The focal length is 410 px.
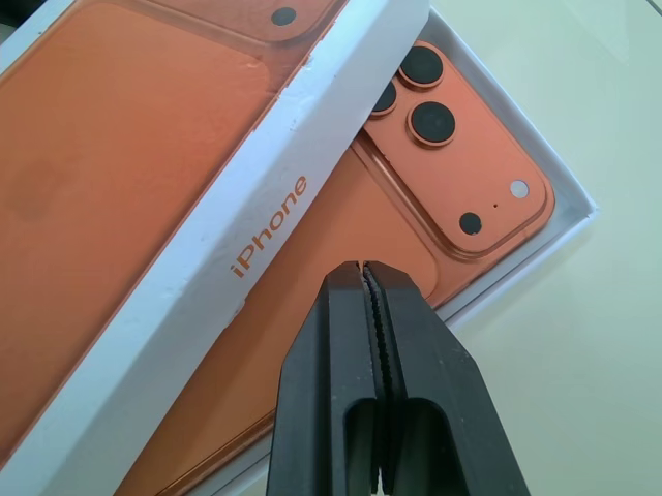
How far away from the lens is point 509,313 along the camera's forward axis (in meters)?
0.124

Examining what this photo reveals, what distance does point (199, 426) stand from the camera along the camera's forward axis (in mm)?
97

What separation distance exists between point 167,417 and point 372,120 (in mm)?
96

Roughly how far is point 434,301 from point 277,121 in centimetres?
6.0

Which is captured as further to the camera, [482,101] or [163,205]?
[482,101]

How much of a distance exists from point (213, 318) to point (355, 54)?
69 millimetres

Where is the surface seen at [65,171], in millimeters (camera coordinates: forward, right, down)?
(95, -61, -18)

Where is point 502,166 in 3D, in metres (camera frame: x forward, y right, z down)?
(0.117, 0.051, -0.023)

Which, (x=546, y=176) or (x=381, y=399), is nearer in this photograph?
(x=381, y=399)

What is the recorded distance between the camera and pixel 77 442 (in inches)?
2.85

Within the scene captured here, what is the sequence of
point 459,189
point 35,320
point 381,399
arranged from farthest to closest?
point 459,189 → point 35,320 → point 381,399

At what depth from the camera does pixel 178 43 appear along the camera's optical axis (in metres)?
0.105

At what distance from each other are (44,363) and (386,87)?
0.355ft

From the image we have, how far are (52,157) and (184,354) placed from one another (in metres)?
0.058

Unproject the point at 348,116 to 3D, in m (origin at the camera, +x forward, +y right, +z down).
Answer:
(0.102, 0.006, -0.033)

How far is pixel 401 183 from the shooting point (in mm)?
118

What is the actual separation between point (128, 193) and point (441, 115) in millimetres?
86

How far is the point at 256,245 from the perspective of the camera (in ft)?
0.300

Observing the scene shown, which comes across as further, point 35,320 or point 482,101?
point 482,101

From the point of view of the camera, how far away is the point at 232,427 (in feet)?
0.320

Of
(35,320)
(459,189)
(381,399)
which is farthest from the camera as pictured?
(459,189)

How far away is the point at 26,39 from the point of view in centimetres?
11.1

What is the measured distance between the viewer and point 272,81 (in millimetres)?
96
